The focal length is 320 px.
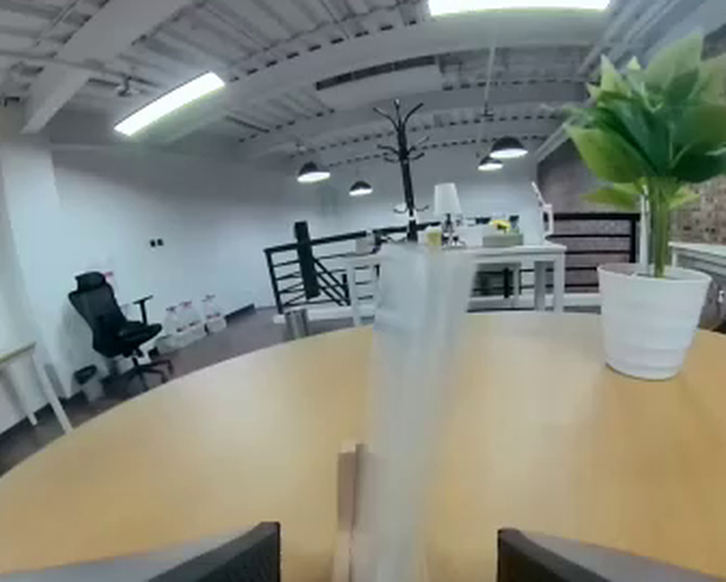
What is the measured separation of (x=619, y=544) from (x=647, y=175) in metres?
0.296

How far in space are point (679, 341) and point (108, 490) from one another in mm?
514

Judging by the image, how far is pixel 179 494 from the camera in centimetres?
18.8

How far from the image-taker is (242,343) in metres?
3.875

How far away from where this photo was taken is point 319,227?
20.735ft

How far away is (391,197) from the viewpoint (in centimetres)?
602.2

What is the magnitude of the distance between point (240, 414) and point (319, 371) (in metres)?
0.115

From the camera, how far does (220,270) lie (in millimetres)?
5384

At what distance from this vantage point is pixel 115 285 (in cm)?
354.1

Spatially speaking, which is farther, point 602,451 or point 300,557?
point 602,451

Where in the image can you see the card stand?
[397, 479]

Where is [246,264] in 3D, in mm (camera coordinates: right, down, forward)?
(-2134, -539, 5982)

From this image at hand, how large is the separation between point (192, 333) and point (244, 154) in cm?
346.6

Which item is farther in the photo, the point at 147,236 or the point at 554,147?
the point at 554,147

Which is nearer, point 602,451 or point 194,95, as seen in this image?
point 602,451

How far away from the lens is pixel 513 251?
1.706 meters

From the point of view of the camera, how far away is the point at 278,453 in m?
0.223

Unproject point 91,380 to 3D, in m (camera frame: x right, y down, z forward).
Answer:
(-2.904, 0.780, 2.838)
